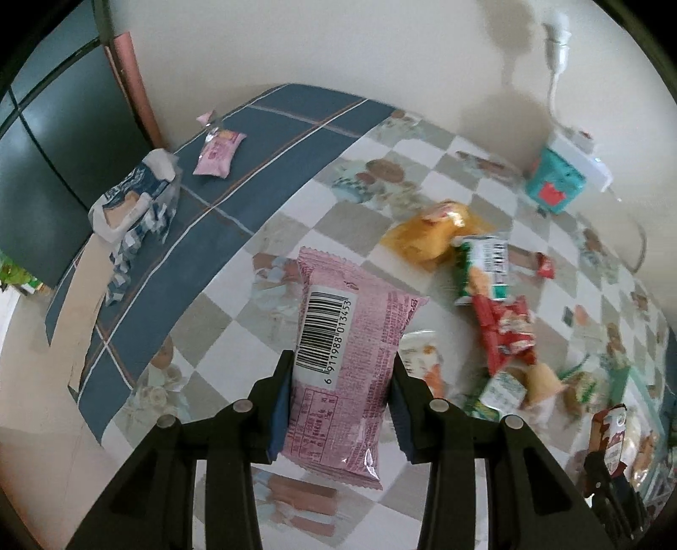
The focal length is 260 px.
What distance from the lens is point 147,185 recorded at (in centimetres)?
26.1

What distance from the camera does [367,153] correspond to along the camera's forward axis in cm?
32.5

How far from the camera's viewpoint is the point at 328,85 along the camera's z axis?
1.381 ft

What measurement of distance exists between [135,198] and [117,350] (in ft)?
0.651

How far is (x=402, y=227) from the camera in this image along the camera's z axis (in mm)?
235

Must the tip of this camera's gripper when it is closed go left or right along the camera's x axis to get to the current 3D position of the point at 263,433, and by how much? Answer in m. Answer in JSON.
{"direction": "left", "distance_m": 0.022}

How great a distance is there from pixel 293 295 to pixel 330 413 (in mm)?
159

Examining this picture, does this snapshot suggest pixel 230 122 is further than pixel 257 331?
Yes

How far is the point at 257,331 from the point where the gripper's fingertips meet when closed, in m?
0.117

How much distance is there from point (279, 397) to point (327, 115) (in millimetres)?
445

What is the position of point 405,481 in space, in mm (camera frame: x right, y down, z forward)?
(57, 159, 169)

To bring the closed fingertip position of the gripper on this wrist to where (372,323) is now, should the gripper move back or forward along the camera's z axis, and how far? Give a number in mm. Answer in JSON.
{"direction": "back", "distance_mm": 32}

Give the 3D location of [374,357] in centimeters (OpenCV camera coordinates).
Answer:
(1.4, 2.5, 9.5)

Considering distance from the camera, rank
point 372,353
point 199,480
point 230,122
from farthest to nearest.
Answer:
point 230,122
point 199,480
point 372,353

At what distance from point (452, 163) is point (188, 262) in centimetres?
37.9

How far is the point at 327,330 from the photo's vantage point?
0.097 meters

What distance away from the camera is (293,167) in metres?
0.312

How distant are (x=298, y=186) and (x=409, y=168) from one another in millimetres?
151

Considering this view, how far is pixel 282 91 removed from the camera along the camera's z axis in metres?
0.429

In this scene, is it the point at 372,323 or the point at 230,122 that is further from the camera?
the point at 230,122

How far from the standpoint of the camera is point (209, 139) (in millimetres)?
293

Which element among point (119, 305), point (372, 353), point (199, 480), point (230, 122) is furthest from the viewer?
point (230, 122)

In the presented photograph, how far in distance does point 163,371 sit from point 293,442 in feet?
0.624

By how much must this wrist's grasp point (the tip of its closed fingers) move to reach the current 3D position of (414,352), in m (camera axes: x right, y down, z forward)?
(0.062, 0.015, 0.069)

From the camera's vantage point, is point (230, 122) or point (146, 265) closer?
point (146, 265)

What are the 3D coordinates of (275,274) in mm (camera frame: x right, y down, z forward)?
(-60, -15, 246)

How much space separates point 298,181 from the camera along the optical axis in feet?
0.984
